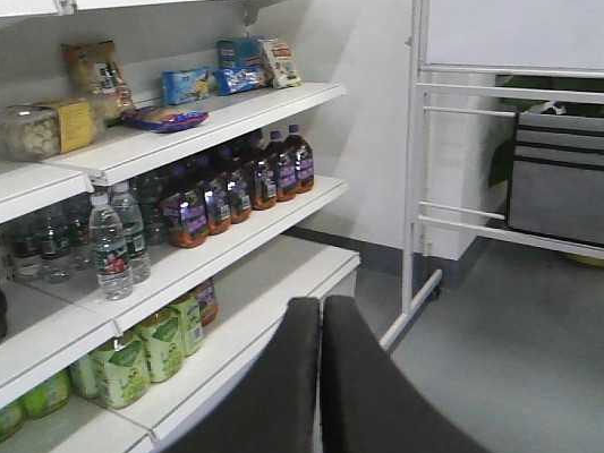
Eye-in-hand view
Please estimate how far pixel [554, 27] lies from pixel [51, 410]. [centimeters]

135 cm.

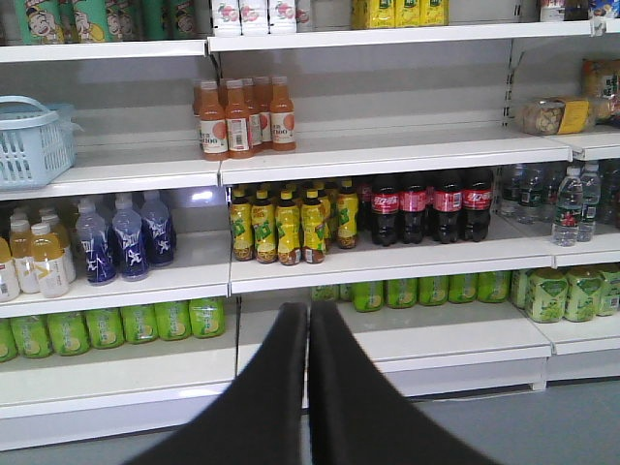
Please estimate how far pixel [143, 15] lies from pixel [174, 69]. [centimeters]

16 cm.

